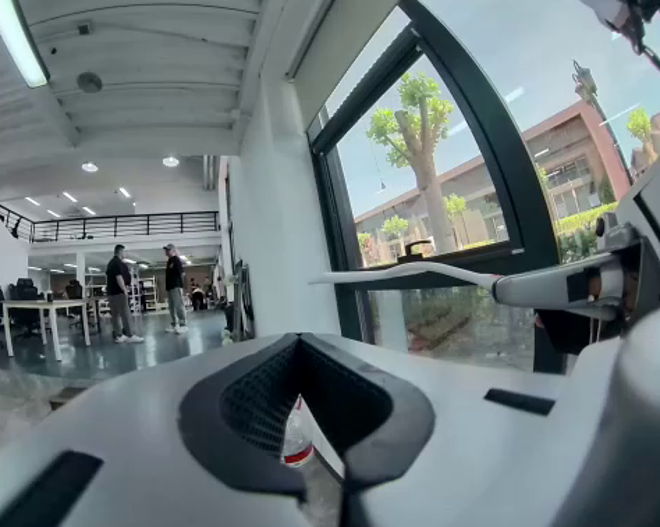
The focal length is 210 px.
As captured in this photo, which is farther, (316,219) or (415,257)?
(316,219)

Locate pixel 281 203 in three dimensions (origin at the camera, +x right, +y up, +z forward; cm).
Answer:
(-25.8, 32.4, 108.1)

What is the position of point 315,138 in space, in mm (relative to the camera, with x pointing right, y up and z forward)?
(-71, 758, 1130)

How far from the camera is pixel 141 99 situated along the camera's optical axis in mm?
1066

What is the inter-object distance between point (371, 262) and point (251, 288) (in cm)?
147.3

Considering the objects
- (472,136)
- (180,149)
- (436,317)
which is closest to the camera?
(472,136)

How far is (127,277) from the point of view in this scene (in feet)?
7.916

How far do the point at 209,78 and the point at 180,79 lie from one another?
0.263 metres

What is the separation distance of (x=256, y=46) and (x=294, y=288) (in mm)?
1672

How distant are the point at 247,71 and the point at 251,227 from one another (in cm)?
131.6

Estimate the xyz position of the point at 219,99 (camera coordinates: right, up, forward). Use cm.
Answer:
(-102.3, 156.6, 144.7)

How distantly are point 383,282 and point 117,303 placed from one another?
12.332 feet

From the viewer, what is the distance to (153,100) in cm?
114.8

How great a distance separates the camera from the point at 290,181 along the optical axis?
1.119m

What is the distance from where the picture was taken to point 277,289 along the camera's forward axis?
4.255 feet

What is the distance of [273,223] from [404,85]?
3.237 ft

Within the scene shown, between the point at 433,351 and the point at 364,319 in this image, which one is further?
the point at 364,319

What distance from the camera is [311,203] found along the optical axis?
3.844ft

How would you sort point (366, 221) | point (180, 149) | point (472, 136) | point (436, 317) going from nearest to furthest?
1. point (472, 136)
2. point (436, 317)
3. point (366, 221)
4. point (180, 149)

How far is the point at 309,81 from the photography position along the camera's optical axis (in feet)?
3.313

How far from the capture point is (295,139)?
1.161 m

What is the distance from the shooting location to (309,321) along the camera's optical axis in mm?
1109

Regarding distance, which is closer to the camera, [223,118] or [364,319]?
[364,319]
